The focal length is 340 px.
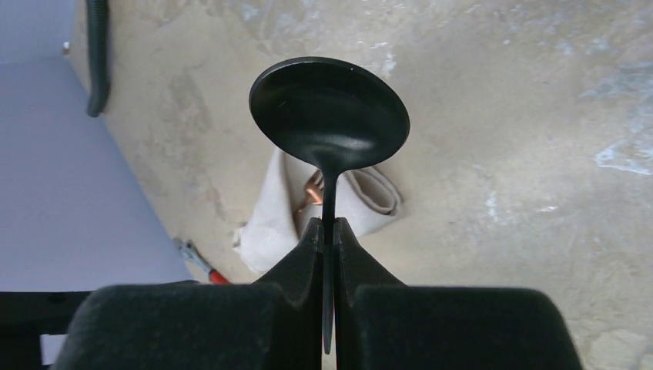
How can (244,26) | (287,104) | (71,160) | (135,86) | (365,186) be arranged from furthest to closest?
(71,160)
(135,86)
(244,26)
(365,186)
(287,104)

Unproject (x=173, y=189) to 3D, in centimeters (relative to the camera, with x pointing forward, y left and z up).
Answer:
(58.5, 28.0, 0.2)

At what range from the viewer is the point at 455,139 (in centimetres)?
23.0

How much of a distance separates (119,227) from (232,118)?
47.6 cm

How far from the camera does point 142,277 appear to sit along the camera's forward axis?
0.695m

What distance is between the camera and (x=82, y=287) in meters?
0.632

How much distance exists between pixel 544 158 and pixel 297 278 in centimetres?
18.5

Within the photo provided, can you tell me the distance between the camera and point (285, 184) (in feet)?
1.023

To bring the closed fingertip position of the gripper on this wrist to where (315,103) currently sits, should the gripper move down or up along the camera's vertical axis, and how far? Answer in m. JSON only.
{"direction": "up", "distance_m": 0.047}

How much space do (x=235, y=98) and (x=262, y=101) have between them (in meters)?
0.265

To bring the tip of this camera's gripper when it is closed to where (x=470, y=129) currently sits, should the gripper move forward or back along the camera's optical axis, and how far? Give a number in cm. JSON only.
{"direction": "forward", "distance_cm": 7.1}

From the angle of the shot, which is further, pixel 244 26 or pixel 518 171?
pixel 244 26

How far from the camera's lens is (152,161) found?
59.1 cm

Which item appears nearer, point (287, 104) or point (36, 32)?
point (287, 104)

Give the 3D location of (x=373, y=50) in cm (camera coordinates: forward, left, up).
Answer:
(24.1, -2.9, 10.1)

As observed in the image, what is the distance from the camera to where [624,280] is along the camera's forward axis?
200mm

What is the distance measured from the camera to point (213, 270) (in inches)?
24.13

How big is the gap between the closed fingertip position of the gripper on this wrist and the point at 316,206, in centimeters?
18.1

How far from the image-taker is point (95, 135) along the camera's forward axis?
0.700 m

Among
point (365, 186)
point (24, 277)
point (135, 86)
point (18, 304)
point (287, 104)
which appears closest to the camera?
point (287, 104)

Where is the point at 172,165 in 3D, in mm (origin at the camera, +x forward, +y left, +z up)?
(546, 264, 41)

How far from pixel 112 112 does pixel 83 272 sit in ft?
1.027

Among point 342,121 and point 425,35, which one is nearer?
point 342,121

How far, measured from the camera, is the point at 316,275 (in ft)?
0.284

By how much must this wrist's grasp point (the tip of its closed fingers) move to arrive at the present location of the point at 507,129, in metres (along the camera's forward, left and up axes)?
(0.057, -0.110, 0.053)

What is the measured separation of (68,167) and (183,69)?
17.26 inches

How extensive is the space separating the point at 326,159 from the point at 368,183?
145 mm
